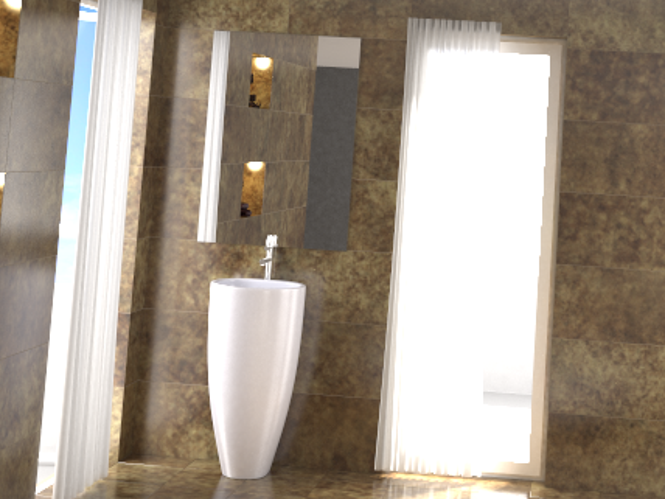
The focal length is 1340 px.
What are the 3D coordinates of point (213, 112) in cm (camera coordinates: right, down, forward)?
(-61, -70, 698)

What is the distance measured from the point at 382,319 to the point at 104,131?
67.4 inches

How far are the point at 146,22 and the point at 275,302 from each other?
1.55 meters

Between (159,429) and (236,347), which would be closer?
(236,347)

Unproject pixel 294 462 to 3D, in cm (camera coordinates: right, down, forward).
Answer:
(-17, 102, 703)

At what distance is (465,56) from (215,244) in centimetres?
159

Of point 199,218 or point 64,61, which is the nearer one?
point 64,61

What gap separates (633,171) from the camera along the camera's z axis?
21.7 feet

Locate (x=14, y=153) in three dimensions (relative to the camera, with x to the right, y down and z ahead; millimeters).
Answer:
(-1222, -385, 5369)

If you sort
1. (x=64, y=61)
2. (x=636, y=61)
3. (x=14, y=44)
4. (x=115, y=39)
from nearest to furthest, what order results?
(x=14, y=44) < (x=64, y=61) < (x=115, y=39) < (x=636, y=61)

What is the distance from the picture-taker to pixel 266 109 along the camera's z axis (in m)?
6.92

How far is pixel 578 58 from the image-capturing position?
6.61 meters

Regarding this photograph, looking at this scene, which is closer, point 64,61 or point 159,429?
point 64,61

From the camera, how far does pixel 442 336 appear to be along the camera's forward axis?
6.84 meters

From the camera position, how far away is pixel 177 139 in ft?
23.1

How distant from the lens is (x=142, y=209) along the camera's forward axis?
6925mm

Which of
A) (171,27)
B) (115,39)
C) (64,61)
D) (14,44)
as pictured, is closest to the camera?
(14,44)

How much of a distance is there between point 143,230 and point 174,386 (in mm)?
796

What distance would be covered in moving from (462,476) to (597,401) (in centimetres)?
75

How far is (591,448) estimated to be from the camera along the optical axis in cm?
675

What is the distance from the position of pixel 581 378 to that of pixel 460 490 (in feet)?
2.57

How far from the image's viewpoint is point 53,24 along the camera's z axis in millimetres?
5575

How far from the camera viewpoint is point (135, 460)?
23.1ft
